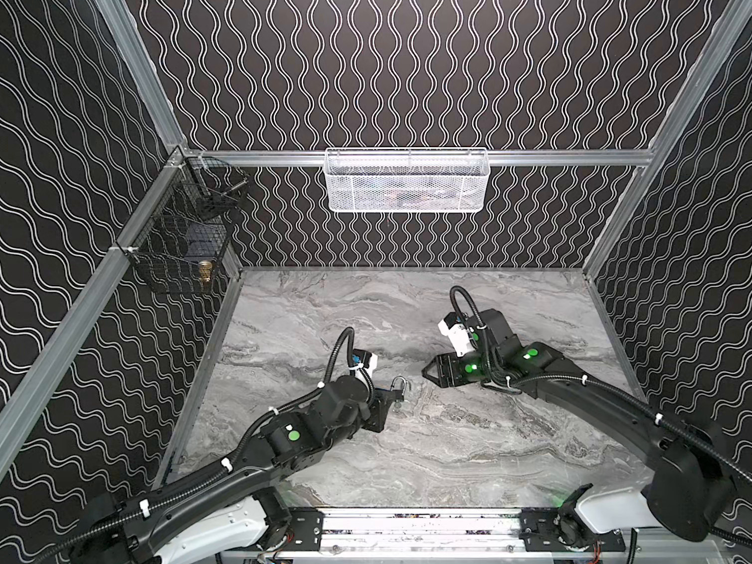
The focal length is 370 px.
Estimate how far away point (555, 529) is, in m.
0.755
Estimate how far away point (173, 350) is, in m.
0.923
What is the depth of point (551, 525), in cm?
75.8
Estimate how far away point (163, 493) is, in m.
0.453
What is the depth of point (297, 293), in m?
1.156
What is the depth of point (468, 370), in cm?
70.5
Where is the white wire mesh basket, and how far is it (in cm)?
(407, 174), 60.2 cm
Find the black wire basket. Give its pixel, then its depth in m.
(192, 214), 1.015 m
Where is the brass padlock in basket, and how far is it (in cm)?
(205, 266), 82.8 cm
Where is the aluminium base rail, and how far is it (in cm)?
(344, 531), 77.0 cm
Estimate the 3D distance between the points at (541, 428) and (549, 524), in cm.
20.8
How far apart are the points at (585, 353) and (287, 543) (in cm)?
86.3
